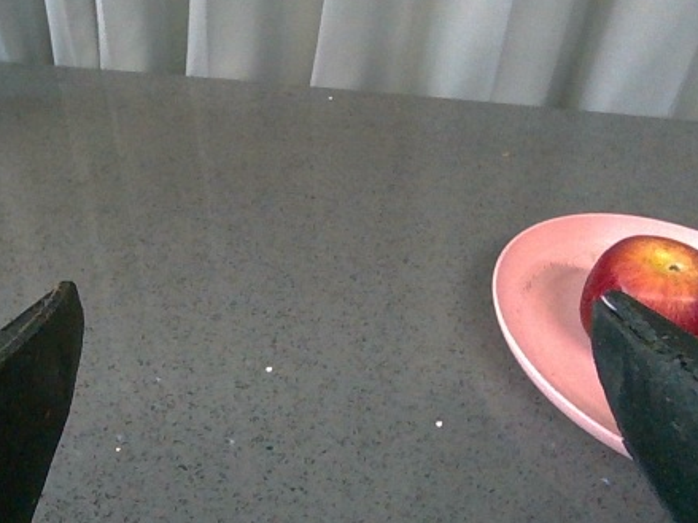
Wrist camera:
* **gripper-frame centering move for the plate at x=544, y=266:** right 19cm and down 22cm
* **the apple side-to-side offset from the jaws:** right 22cm
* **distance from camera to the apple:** 36cm
